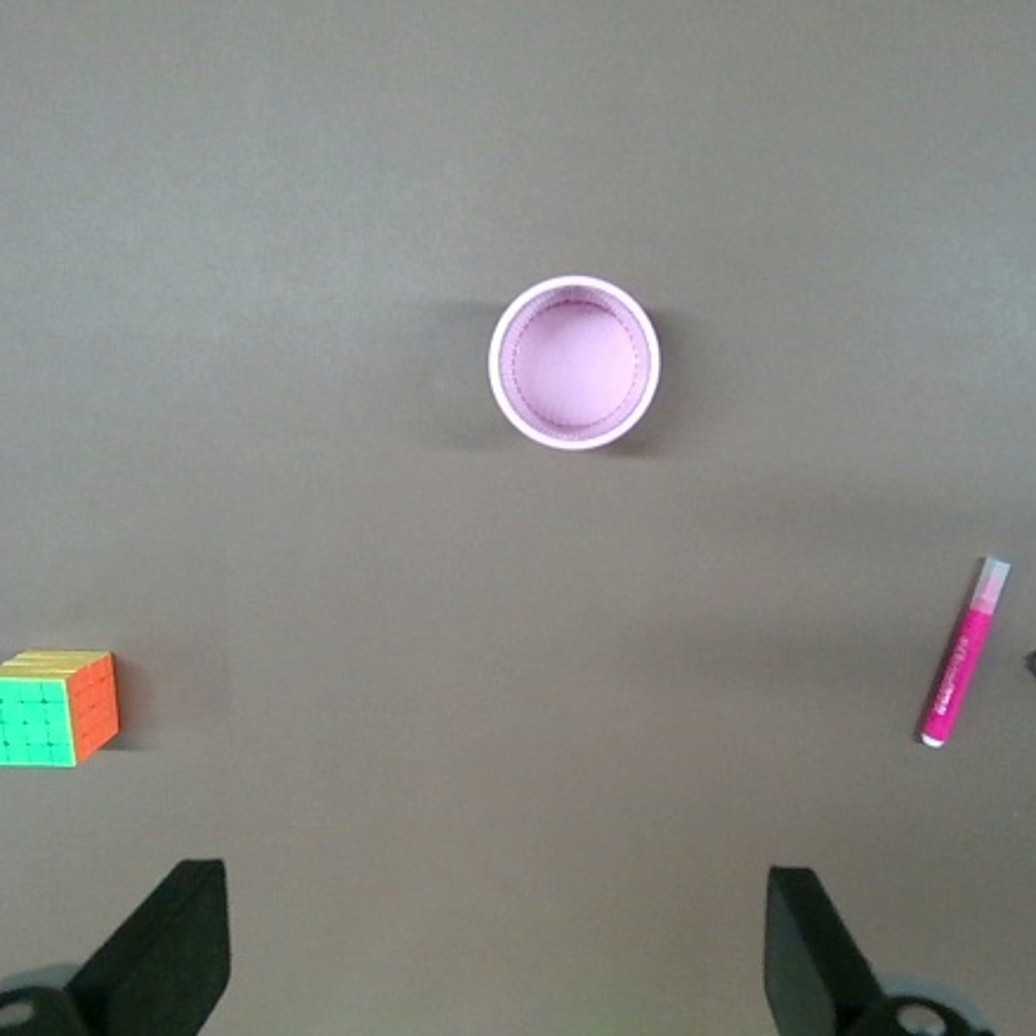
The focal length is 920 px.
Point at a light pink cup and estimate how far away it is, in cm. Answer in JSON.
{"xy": [576, 364], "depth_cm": 57.4}
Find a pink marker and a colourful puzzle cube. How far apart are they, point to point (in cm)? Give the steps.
Pink marker: at (959, 666), depth ≈ 60.6 cm
Colourful puzzle cube: at (46, 702), depth ≈ 57.5 cm
Gap in the image plane ≈ 59.1 cm
Depth gap = 60.6 − 57.5 = 3.1 cm
Distance = √(gap in the image plane² + depth gap²) = √(59.1² + 3.1²) = 59.2 cm
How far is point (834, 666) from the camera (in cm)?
61.7
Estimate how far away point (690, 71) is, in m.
0.54
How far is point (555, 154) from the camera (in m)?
0.55
